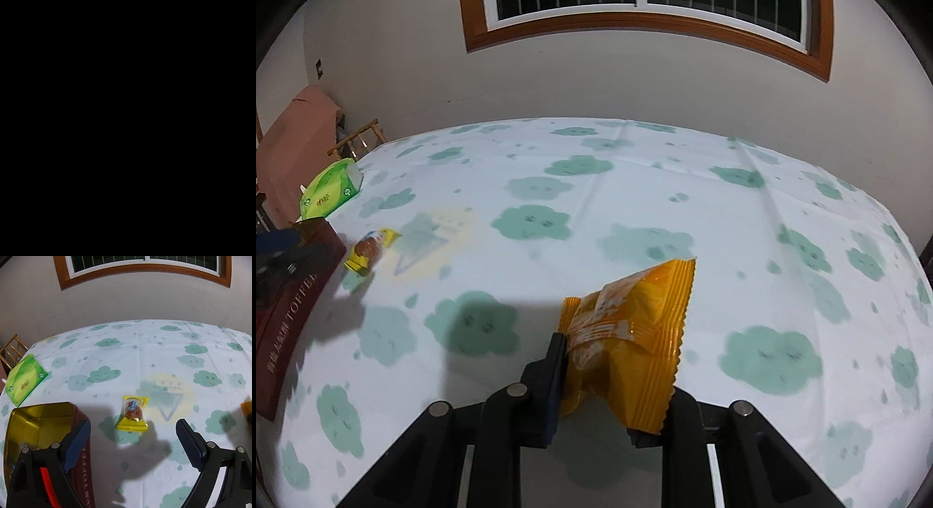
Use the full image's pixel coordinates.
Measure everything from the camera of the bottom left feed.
How far would I have to move to get from the spot at (82, 351) to the spot at (114, 448) in a straight line, in metres? Reply in plain English.
Approximately 0.262 m.
What's the length of the vector from the open gold-lined red toffee tin @ (36, 426) to the cloud-print counter @ (153, 349), in metres? Reply in plain English.
Straight line: 0.313 m.
From the camera, how far is the cloud-print counter @ (153, 349), in metres? Reply in plain English.
The depth is 0.272 m.
Is the spot at (71, 302) or is the open gold-lined red toffee tin @ (36, 426) the farther one from the camera? Reply in plain English.
The spot at (71, 302).
Depth to the spot at (138, 448), please. Use metres. Reply in plain English.
Depth: 0.145 m.
How far back from the lens is the spot at (114, 448), in metres? Reply in plain English.
That's 0.150 m.
What is the distance between the camera and the spot at (147, 443), in metres? Reply in plain English.
About 0.148 m from the camera.
Camera-to-spot at (43, 382) range, in metres? Reply in plain English.
0.261 m from the camera.
